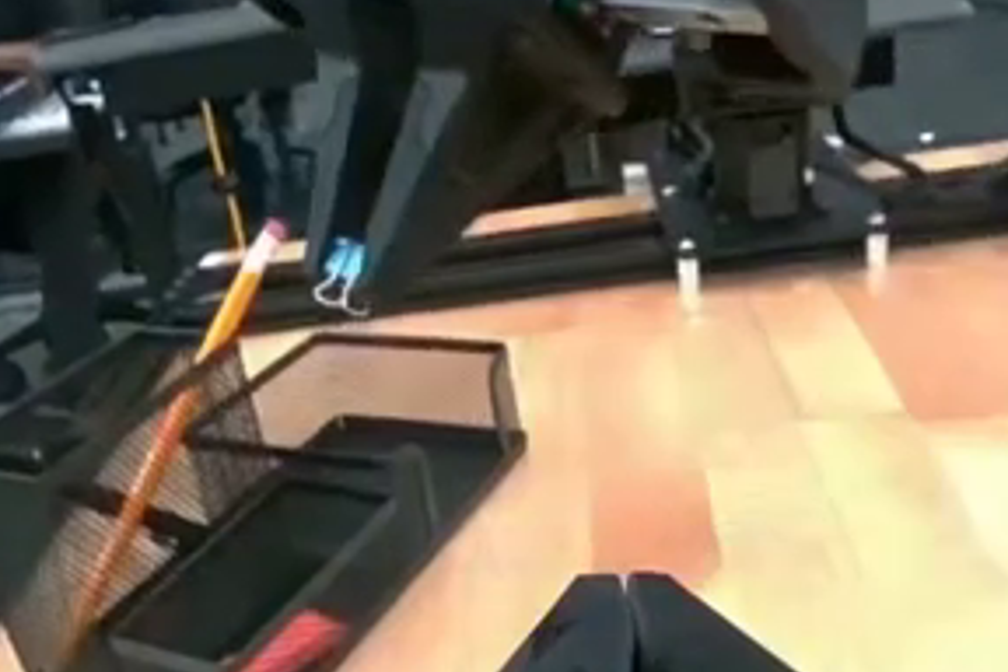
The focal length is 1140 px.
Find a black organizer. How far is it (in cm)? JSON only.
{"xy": [232, 659], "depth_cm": 35.2}
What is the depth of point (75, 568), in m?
0.383
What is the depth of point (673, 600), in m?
0.099
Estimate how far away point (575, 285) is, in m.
0.673
